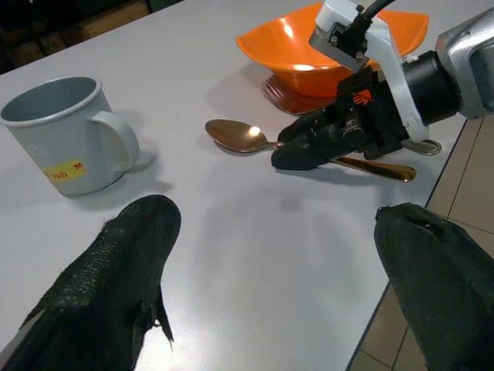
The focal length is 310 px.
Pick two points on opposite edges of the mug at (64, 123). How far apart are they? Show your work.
True size ≈ 9.7 cm
Edges: (38, 85), (106, 186)
Size in the image = √((106 - 38)² + (186 - 85)²) = 122 px
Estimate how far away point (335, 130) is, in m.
0.227
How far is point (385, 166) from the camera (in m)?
0.261
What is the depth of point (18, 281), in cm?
21.6
